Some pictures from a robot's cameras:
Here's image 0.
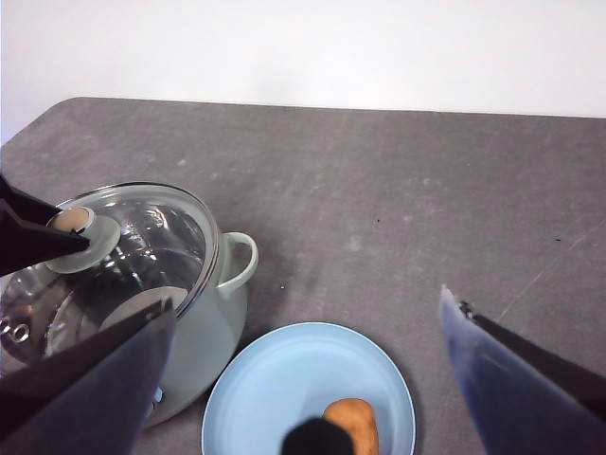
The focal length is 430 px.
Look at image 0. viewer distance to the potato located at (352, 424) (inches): 14.3
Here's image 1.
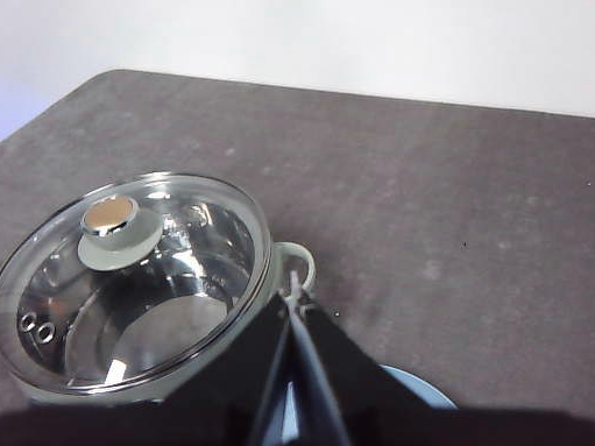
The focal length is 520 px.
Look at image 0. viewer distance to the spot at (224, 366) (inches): 17.6
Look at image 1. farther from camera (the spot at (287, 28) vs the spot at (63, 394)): spot at (287, 28)
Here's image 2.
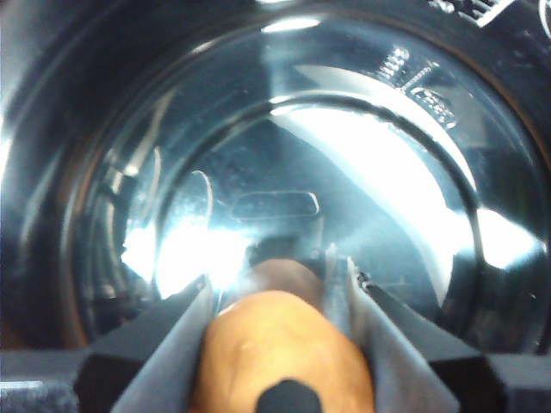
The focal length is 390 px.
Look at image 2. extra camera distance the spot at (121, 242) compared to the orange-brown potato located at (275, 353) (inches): 3.2
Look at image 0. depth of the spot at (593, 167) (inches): 24.3
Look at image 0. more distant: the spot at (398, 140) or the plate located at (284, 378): spot at (398, 140)
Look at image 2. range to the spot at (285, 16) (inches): 5.4
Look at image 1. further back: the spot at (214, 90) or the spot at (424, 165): spot at (214, 90)
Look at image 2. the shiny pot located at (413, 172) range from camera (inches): 7.1
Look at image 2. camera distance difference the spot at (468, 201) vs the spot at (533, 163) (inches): 1.1
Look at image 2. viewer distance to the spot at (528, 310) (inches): 5.8
